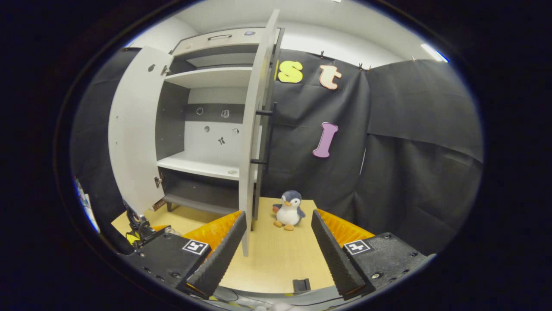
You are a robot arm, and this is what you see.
Question: depth of the spot at pixel (316, 74)
Measure in centimeters.
Answer: 86.2

Question: Checking: how far is the spot at pixel (215, 245) from my camera right now? Measure in centimeters.
Answer: 7.5

Question: distance camera the spot at pixel (351, 186)
Measure in centimeters.
Answer: 107.9

